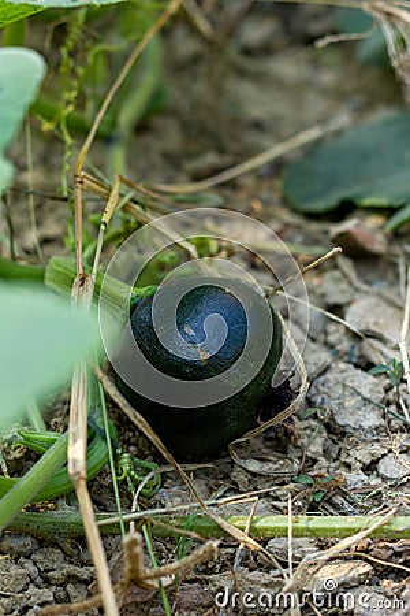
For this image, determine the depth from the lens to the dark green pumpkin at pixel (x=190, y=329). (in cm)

About 78.0 cm from the camera.

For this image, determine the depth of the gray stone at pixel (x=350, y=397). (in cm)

About 85.9 cm from the camera.

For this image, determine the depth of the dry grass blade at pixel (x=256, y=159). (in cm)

About 114.4 cm from the camera.

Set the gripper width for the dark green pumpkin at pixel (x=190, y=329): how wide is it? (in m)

About 0.108 m.

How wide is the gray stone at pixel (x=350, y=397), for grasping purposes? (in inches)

About 2.0 in.

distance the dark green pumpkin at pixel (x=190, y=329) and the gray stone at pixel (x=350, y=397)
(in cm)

Roughly 13.9 cm.

